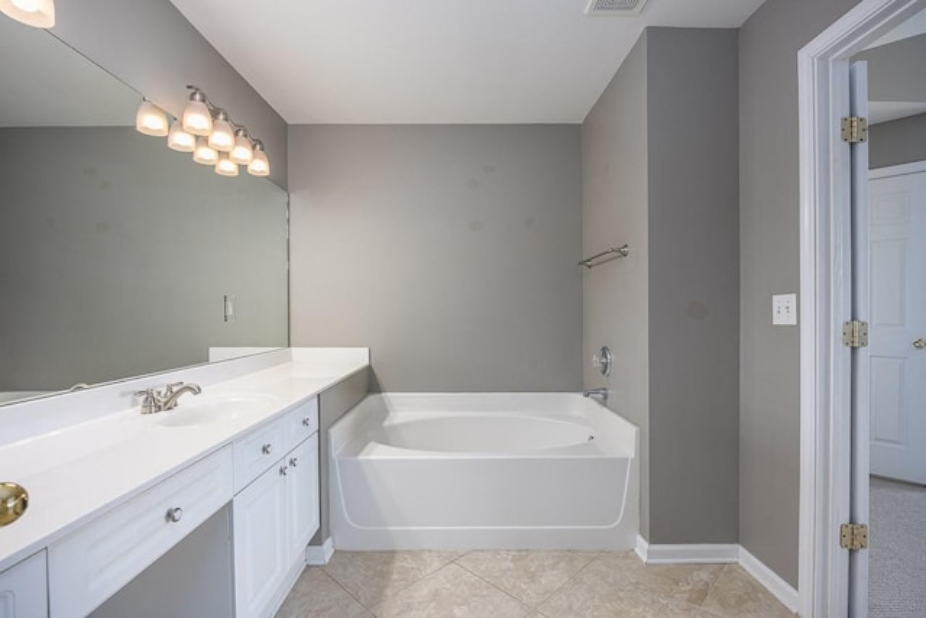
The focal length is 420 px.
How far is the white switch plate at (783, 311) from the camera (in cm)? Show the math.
Edge pixels: (784, 293), (784, 325)
Physical size ≈ 12.4 cm
Apparent size = 325 - 293 = 32 px
Depth = focal length · physical size / apparent size = 420 · 12.4 / 32 = 162.8 cm
